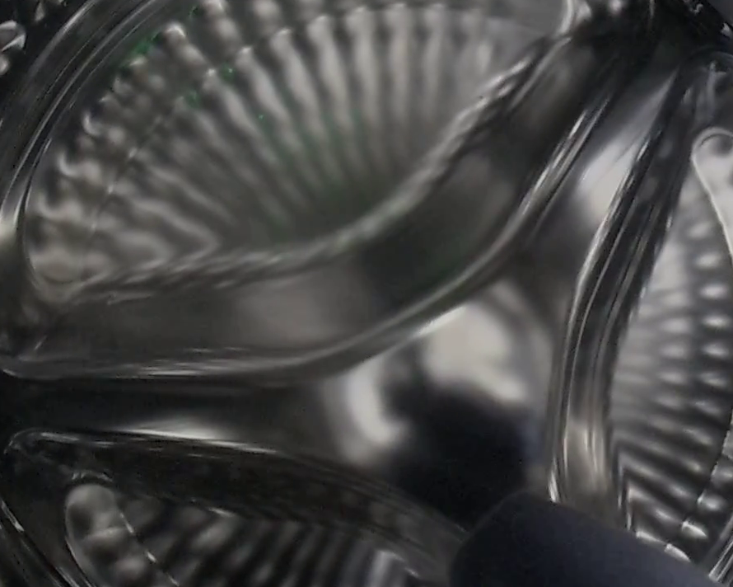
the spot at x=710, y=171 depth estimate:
180 millimetres
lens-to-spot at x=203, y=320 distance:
181 millimetres
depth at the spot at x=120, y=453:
191 millimetres
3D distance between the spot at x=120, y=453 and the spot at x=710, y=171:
325 millimetres
